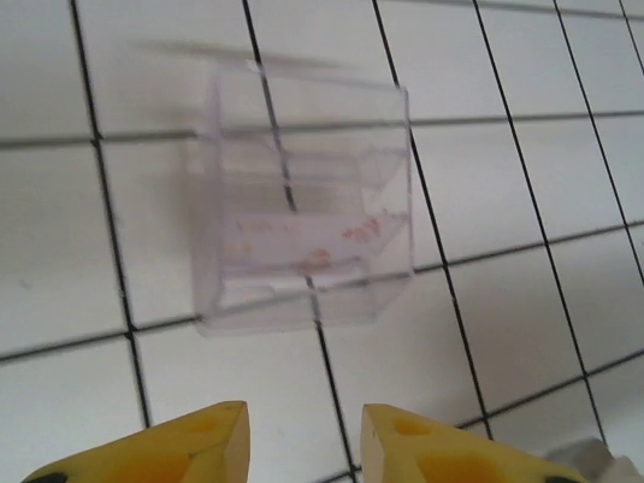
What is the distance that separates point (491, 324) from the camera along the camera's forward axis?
1.064 feet

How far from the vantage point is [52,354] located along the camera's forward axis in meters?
0.21

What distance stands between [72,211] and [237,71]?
0.412 feet

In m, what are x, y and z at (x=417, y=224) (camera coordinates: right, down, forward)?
(0.062, -0.011, 0.316)

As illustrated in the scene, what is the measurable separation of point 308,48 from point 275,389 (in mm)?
213

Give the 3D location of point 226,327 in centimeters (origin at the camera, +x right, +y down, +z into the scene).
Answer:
(-5.0, 4.5, 24.6)

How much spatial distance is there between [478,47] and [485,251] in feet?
0.54

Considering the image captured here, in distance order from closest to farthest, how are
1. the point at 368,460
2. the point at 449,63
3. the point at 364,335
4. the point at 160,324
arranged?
the point at 368,460 → the point at 160,324 → the point at 364,335 → the point at 449,63

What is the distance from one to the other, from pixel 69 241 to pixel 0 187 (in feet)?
0.13

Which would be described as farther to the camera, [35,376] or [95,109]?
[95,109]

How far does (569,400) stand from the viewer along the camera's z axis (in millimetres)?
340

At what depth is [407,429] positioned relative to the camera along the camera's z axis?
7.8 centimetres

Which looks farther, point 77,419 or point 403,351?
point 403,351

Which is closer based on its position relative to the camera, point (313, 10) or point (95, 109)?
point (95, 109)

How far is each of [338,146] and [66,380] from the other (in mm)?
199

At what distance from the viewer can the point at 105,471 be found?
0.206ft

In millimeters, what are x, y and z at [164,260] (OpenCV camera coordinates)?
(-81, 10, 240)

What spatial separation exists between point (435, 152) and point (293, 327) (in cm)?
16.3

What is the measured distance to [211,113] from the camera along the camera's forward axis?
0.27 m

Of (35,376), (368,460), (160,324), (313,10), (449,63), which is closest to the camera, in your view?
(368,460)

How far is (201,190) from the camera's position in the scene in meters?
0.26

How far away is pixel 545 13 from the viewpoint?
42.9cm

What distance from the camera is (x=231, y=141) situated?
0.27m
